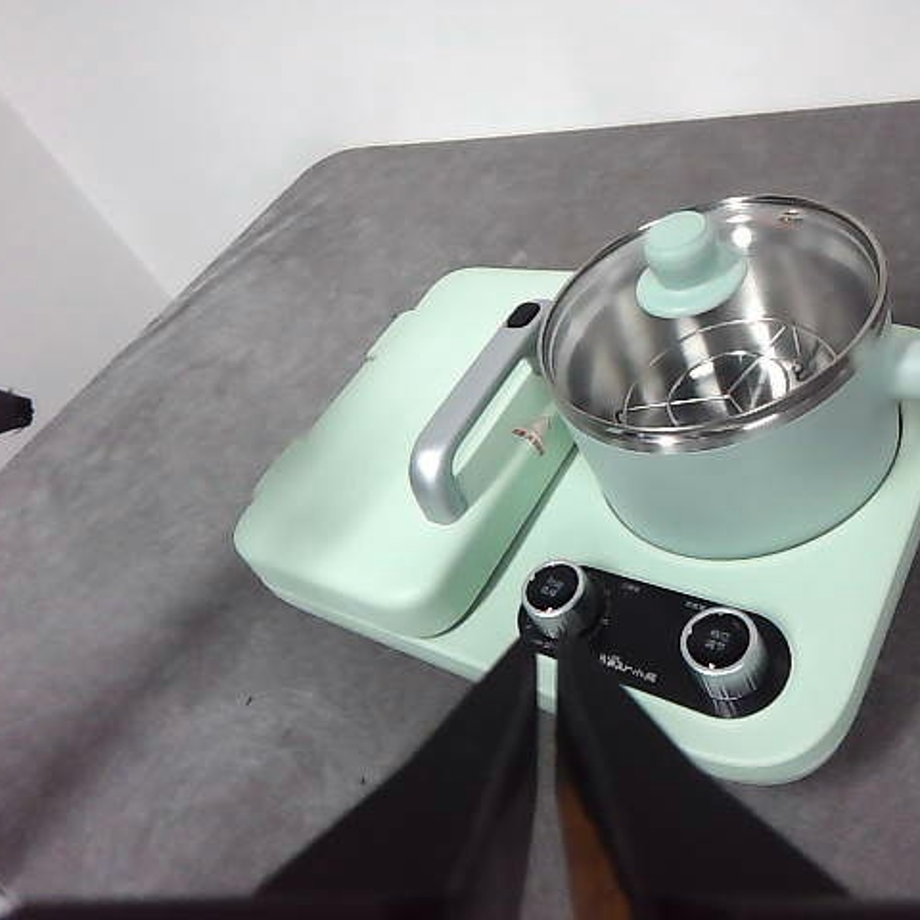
Turning the photo 90 degrees so its right edge becomes the bottom, would the curved silver handle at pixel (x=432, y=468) be above or below the gripper? Above.
Without any mirroring error, which side of the gripper does the curved silver handle show up on in the camera image, left or right? Left.
